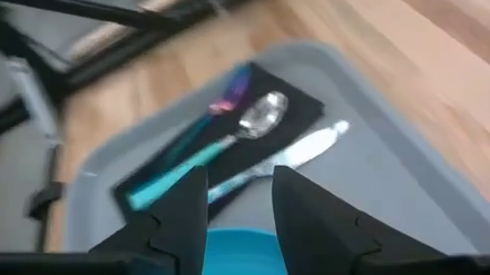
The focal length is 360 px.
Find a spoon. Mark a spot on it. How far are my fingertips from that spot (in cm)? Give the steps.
Where the fingertips would meet: at (239, 177), depth ≈ 10.9 cm
Spoon: at (252, 118), depth ≈ 39.0 cm
Ahead = object depth - fingertip depth = 39.0 - 10.9 = 28.1 cm
Right of the fingertips ≈ 4.1 cm
Down from the fingertips ≈ -1.6 cm
Total distance = √(ahead² + right² + down²) = √(28.1² + 4.1² + (-1.6)²) = 28.4 cm
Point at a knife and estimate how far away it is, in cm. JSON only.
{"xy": [293, 157], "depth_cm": 34.4}
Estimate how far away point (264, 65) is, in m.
0.429
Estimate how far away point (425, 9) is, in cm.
39.6
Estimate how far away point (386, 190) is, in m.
0.292
